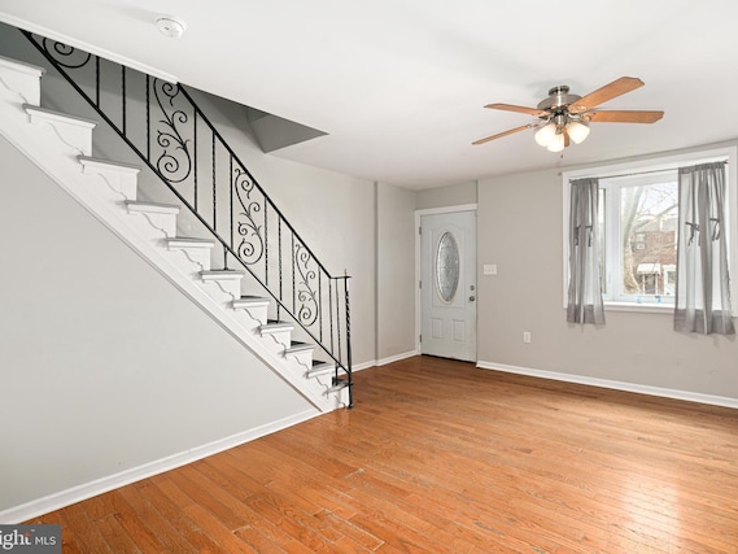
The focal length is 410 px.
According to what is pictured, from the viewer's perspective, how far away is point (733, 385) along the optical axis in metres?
3.67

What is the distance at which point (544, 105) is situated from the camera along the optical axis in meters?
2.54

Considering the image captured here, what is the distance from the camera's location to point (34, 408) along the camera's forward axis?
2287mm

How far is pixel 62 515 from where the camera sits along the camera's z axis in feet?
7.49

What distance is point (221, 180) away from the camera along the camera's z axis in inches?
163

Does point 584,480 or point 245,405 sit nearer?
point 584,480

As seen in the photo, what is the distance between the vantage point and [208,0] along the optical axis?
1896mm

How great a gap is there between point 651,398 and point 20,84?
17.9ft

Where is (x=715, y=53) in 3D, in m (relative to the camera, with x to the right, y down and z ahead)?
(1.94, -1.25, 2.20)

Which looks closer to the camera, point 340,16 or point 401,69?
point 340,16

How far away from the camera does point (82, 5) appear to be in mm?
1973

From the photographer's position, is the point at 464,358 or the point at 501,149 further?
the point at 464,358

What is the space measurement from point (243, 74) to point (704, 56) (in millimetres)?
2722

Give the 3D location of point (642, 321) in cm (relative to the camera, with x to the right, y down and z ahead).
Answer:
(287, 46, 416)

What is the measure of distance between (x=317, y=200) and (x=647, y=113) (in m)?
3.45

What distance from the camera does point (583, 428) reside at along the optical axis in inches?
129

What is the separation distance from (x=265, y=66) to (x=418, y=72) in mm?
934

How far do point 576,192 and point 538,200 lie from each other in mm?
441

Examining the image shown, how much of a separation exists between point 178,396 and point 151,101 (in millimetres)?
2613

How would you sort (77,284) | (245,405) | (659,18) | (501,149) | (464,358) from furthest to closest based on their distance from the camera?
(464,358) → (501,149) → (245,405) → (77,284) → (659,18)

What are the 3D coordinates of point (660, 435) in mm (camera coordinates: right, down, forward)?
(2300, 1246, 3116)

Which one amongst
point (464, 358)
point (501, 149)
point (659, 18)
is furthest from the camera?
point (464, 358)

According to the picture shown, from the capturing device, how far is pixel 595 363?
14.6 feet
